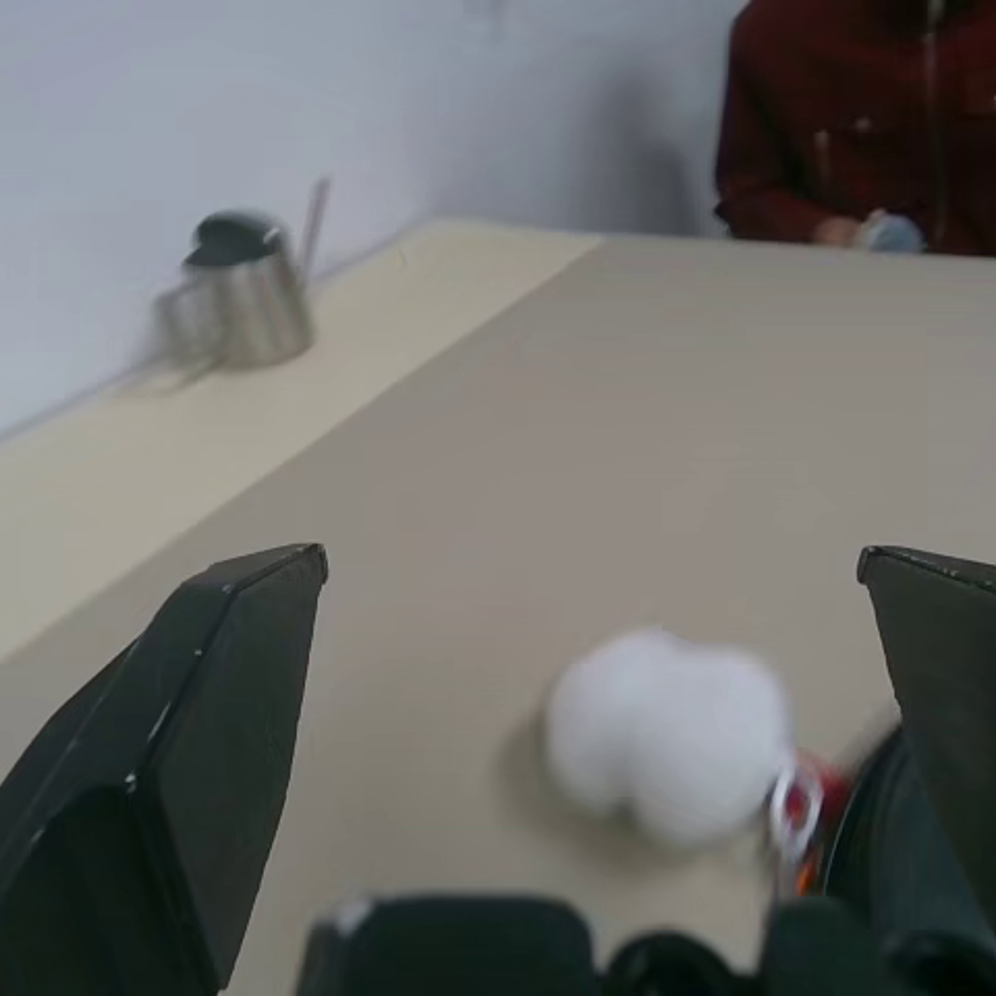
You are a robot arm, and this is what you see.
open gripper how much for the white pom-pom at x=669, y=731?
A: 0.066 m
B: 0.137 m
A
